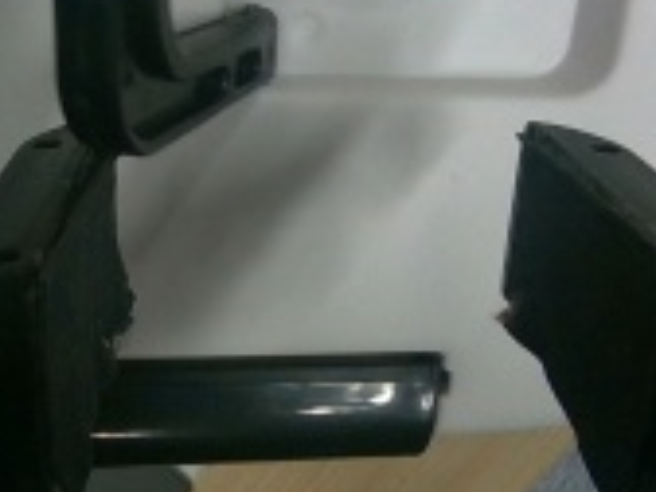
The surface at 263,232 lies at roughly 129 mm from the camera.
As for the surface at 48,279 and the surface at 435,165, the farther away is the surface at 435,165.
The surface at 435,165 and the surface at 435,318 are 26 mm apart.
